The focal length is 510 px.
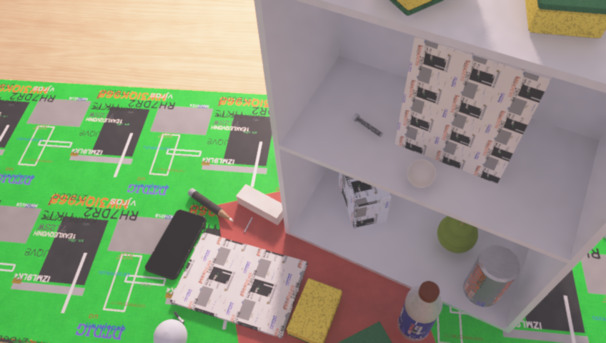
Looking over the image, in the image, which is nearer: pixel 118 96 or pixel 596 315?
pixel 596 315

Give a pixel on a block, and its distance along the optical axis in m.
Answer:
(260,204), 1.022 m

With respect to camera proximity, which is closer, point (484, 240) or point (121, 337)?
point (121, 337)

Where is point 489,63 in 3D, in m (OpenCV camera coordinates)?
(0.210, -0.122, 0.570)

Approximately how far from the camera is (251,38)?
2353mm

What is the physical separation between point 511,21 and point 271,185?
67.5 centimetres

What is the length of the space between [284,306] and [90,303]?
1.197ft

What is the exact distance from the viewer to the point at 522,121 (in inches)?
23.98

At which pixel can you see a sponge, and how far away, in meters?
[314, 312], 0.891 meters

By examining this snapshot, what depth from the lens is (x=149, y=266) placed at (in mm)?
977

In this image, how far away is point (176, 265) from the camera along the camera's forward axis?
976mm

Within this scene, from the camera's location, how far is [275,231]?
3.341ft

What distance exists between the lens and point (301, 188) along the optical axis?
0.97m

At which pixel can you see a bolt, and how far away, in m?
(366,124), 0.776 m

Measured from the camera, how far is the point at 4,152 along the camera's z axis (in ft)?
3.81

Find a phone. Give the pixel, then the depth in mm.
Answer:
[176, 244], 1002 mm

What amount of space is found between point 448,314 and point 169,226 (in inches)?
22.22

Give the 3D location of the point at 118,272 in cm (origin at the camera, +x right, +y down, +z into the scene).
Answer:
(-35.8, 19.6, 98.1)

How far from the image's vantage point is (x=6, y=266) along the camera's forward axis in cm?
99.6

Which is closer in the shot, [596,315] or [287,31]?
[287,31]

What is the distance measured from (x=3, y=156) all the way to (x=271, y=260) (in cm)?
67.9
